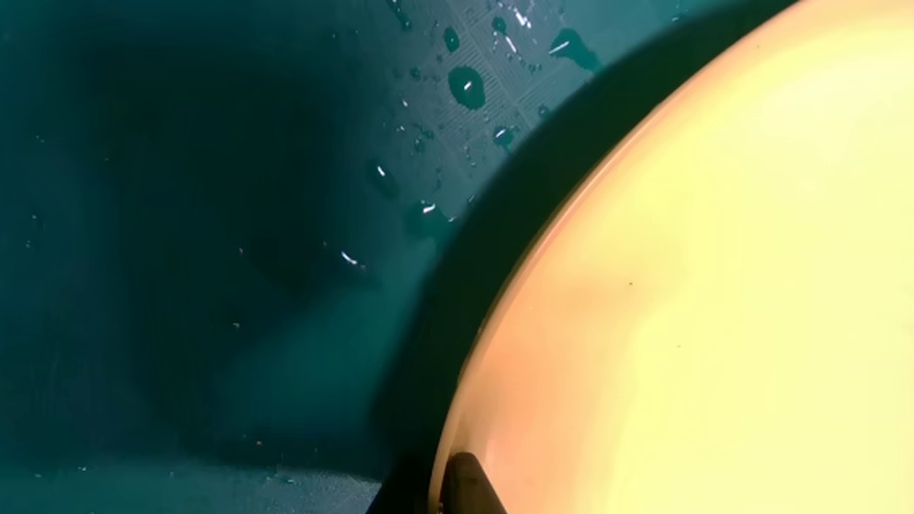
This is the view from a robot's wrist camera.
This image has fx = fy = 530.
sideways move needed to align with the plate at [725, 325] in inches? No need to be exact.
2 inches to the right
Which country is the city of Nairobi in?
Nairobi is in Kenya.
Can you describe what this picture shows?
A close view of a smooth, pale yellow and peach object with a curved rim, beside a dark teal surface dotted with water drops, with the dark tips of a gripper at the bottom edge.
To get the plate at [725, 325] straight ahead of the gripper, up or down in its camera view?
Up
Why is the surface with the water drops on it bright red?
It isn't red; the surface with the drops is dark teal.
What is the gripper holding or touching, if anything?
Its dark tips are on either side of the rim of the pale, round-edged object, and seem to be gripping it.
